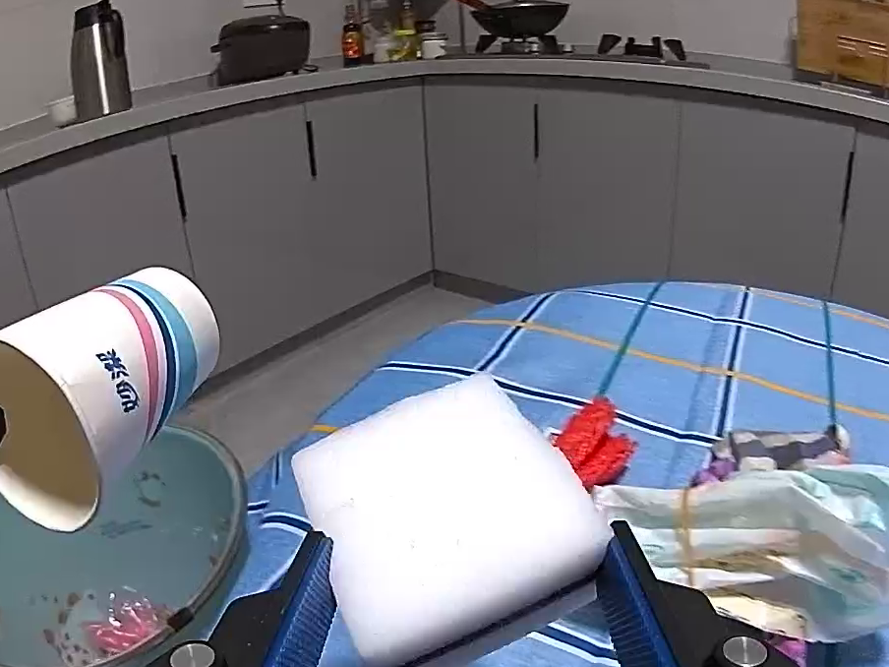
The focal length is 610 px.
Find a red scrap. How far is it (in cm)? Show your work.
Location: (597, 442)
Edges: (575, 413), (621, 475)
Span in pixels = sqrt((621 - 575)^2 + (475 - 413)^2) = 77 px
Real span ≈ 4.0 cm
Distance = focal length * real span / span in pixels = 610 * 4.0 / 77 = 31.7 cm
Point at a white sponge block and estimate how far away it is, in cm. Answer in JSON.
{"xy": [454, 520], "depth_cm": 11.9}
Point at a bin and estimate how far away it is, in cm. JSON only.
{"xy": [95, 560], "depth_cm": 41.1}
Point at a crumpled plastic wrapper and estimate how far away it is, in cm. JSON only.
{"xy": [774, 530], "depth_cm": 20.1}
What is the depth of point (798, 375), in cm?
39.3
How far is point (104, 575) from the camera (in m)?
0.417
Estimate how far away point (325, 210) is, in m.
1.608
